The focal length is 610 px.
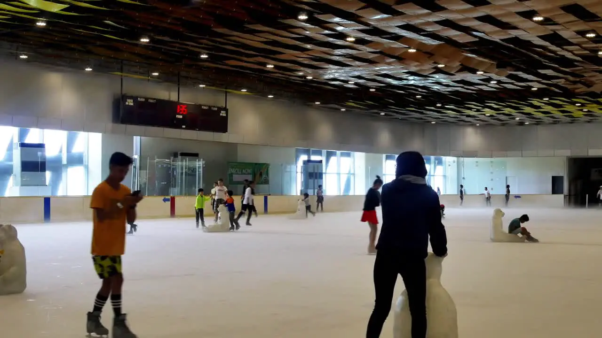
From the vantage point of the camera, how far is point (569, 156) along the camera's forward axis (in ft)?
137

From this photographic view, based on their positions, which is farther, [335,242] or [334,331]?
[335,242]

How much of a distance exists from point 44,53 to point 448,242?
1403 centimetres

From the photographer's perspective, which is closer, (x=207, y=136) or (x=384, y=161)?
(x=207, y=136)

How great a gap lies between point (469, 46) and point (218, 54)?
7794mm

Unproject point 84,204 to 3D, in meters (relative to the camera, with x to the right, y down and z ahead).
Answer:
(-8.37, 1.37, 23.61)

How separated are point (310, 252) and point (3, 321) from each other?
726cm

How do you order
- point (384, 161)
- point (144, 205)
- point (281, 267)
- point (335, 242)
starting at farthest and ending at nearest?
point (384, 161) → point (144, 205) → point (335, 242) → point (281, 267)

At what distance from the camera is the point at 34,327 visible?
574 centimetres

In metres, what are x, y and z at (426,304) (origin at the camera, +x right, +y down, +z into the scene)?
(0.90, 0.97, 4.38)

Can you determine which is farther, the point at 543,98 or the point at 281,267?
the point at 543,98

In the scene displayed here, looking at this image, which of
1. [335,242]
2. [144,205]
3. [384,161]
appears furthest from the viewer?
[384,161]

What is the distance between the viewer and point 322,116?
34656 mm

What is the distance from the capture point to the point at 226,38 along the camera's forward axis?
17.3 meters

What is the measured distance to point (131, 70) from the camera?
22547 millimetres

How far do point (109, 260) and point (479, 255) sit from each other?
341 inches

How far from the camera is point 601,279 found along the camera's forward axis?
9055 millimetres

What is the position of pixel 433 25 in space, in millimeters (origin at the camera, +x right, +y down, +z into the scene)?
(3446, -3727, 15820)

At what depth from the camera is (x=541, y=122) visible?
135 feet

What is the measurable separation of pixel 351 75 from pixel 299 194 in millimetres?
11622

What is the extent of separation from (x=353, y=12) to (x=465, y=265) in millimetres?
6997

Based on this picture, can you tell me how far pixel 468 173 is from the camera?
4650 centimetres

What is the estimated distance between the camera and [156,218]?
83.5 feet
